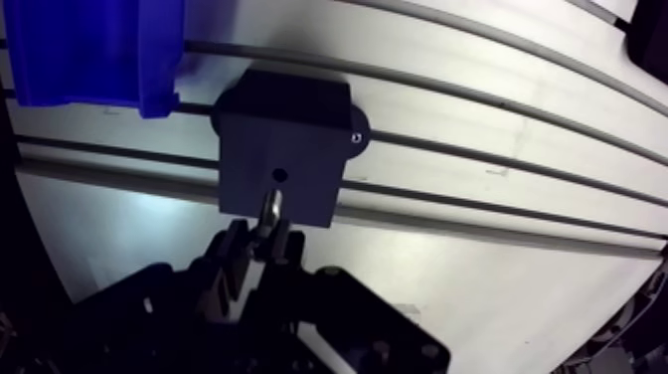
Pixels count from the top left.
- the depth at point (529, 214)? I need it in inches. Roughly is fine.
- 13in
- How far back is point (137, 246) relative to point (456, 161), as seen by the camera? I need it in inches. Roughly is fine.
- 2in
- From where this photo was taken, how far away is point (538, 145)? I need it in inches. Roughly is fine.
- 11in
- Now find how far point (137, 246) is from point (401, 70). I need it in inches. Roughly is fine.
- 12in
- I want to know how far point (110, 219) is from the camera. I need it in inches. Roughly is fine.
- 13in
